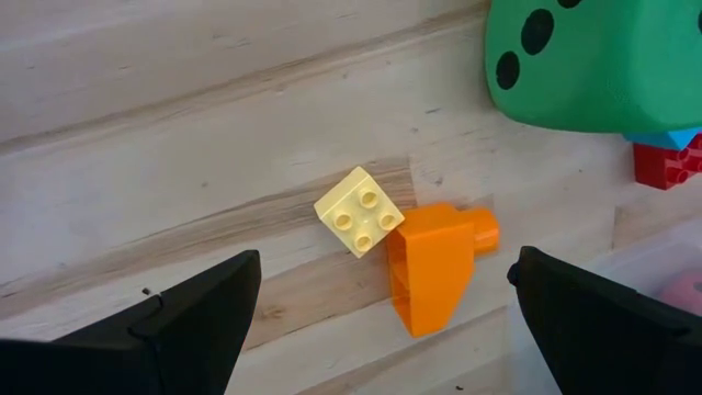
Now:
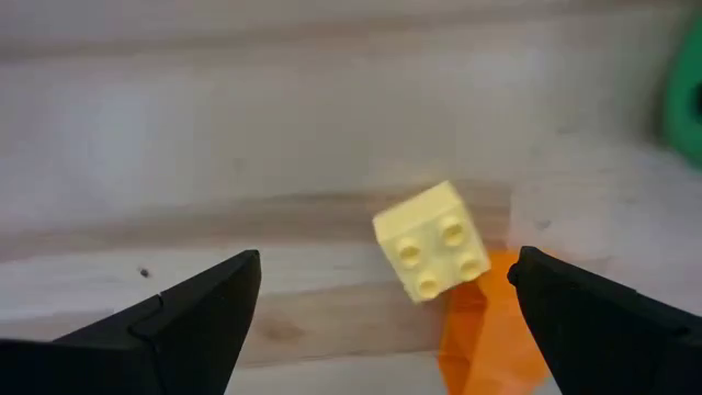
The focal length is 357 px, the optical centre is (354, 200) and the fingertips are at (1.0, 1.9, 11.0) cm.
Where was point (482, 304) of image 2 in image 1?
[403, 244]
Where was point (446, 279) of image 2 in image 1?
[375, 233]
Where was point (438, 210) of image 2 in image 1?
[355, 185]
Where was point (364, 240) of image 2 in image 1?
[314, 223]
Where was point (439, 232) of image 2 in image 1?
[359, 199]
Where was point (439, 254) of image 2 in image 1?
[364, 215]
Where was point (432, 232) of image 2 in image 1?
[355, 201]
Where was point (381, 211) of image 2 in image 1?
[319, 198]
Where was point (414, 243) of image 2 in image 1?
[343, 211]
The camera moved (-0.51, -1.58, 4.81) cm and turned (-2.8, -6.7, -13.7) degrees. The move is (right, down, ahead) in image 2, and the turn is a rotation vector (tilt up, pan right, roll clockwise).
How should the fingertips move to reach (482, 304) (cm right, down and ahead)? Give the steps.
Match in image 1: (403, 244)
Lens distortion: small
Corrected for the turn = (403, 244) rotated by (2.8, 6.7, 13.7) degrees = (436, 243)
Shift in y = 243 - 304 = -61 px
Pixels from centre = 243 - 200 = 43 px
Depth = (focal length * move down - pixels from centre * move ahead) / shift = (357 * (-1.58) - 43 * 4.81) / (-61) = (-564.06 - 206.83) / (-61) = -770.89 / (-61) = 12.6 cm
Right of the camera = (x - centre x) * depth / focal length = (482 - 354) * 12.6 / 357 = 4.5 cm
Down from the camera = (y - centre y) * depth / focal length = (304 - 200) * 12.6 / 357 = 3.7 cm
Offset = (right, down, depth) - fingertips = (4.5, 3.7, 12.6) - (1.0, 1.9, 11.0) = (3.5, 1.8, 1.6) cm
Is that point where the fingertips would close? no
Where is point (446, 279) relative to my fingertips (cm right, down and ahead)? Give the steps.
Match in image 1: (375, 233)
Lens distortion: small
Corrected for the turn = (375, 233) rotated by (2.8, 6.7, 13.7) degrees = (410, 225)
Shift in y = 225 - 279 = -54 px
Pixels from centre = 225 - 200 = 25 px
Depth = (focal length * move down - pixels from centre * move ahead) / shift = (357 * (-1.58) - 25 * 4.81) / (-54) = (-564.06 - 120.25) / (-54) = -684.31 / (-54) = 12.7 cm
Right of the camera = (x - centre x) * depth / focal length = (446 - 354) * 12.7 / 357 = 3.3 cm
Down from the camera = (y - centre y) * depth / focal length = (279 - 200) * 12.7 / 357 = 2.8 cm
Offset = (right, down, depth) - fingertips = (3.3, 2.8, 12.7) - (1.0, 1.9, 11.0) = (2.3, 0.9, 1.7) cm
Is that point where the fingertips would close? maybe
